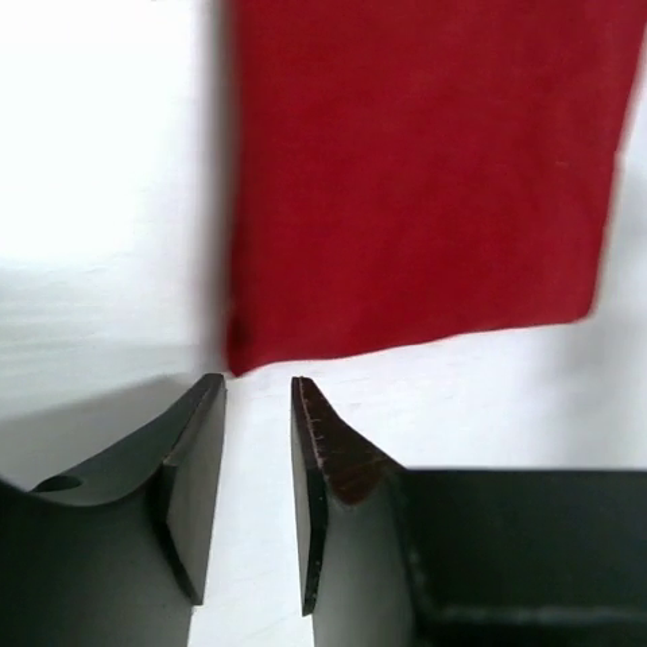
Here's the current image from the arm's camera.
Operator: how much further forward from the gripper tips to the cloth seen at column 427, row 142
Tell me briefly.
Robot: Something like 10cm.
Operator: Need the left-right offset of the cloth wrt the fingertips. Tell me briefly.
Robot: Maybe 6cm to the right.
